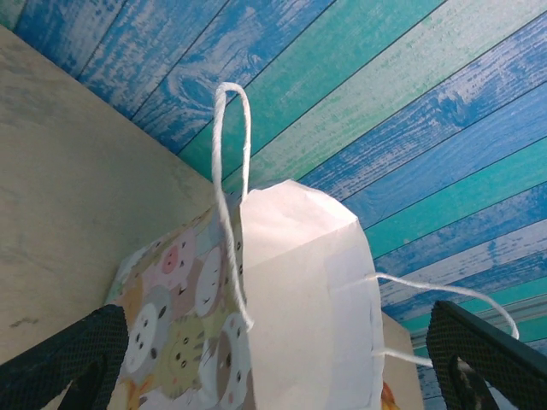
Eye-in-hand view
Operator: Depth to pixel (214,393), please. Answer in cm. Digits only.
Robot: 17.6
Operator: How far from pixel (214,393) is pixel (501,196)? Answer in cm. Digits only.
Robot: 64.6
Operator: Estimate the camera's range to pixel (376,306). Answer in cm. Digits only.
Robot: 28.6
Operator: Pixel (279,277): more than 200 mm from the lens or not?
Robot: Yes.
